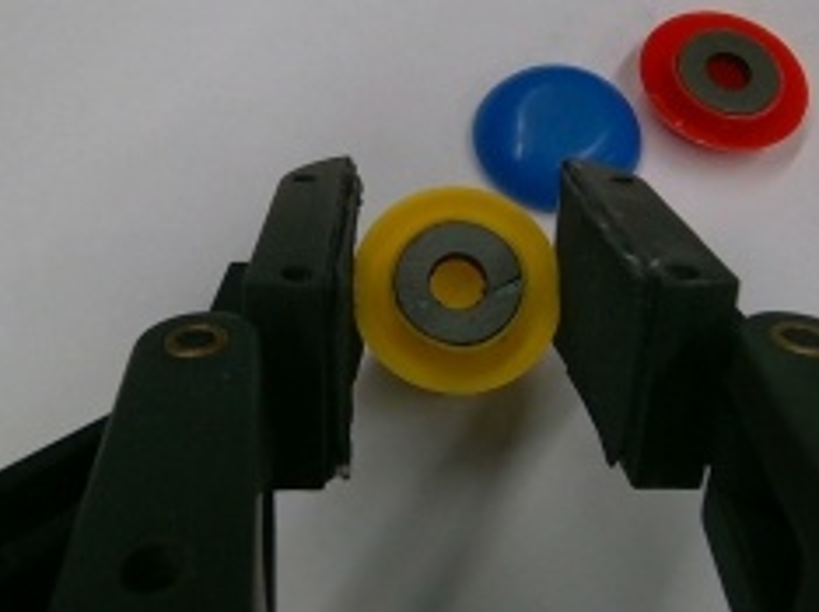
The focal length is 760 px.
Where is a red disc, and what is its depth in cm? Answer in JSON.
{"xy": [722, 82], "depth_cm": 13.2}
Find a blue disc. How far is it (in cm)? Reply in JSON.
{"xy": [558, 138], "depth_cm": 13.0}
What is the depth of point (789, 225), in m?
0.128
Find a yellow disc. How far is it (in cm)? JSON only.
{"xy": [460, 288], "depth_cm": 9.5}
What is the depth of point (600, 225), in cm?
8.8
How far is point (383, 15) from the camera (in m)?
0.149
